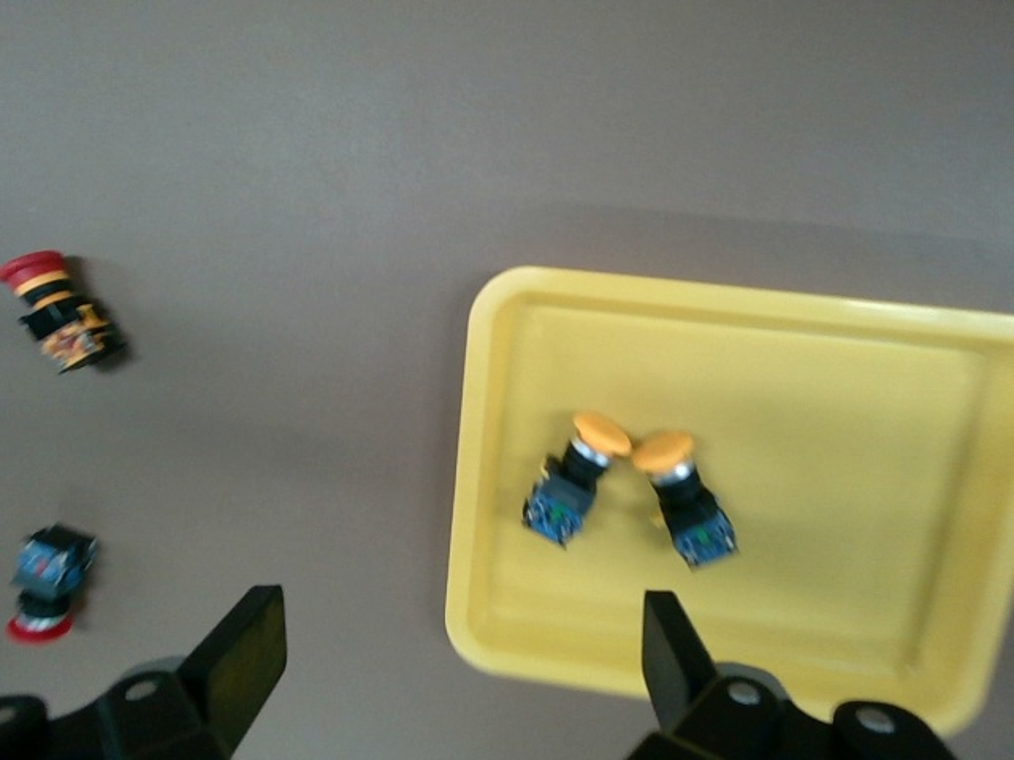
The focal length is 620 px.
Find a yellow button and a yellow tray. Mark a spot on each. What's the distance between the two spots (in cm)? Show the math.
Yellow button: pixel (596, 428), depth ≈ 37.5 cm
Yellow tray: pixel (850, 420), depth ≈ 37.2 cm
Gap across the image ≈ 15.5 cm
Depth gap = 37.5 - 37.2 = 0.3 cm
Straight-line distance = √(gap across the image² + depth gap²) = √(15.5² + 0.3²) = 15.5 cm
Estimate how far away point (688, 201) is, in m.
0.362
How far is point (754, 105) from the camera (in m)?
0.348
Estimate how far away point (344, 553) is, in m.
0.429
